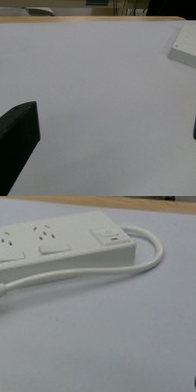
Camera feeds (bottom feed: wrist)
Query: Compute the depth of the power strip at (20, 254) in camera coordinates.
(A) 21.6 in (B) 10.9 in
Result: B
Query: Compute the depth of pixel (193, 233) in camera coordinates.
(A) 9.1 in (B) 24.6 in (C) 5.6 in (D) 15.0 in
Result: D
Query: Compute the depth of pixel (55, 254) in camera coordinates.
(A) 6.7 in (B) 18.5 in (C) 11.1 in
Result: C
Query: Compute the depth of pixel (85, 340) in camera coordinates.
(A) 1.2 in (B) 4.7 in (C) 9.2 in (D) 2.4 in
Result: C
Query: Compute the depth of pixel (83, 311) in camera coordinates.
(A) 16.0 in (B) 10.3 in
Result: B
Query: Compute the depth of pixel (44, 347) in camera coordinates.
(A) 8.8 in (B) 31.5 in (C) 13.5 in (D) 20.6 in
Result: A
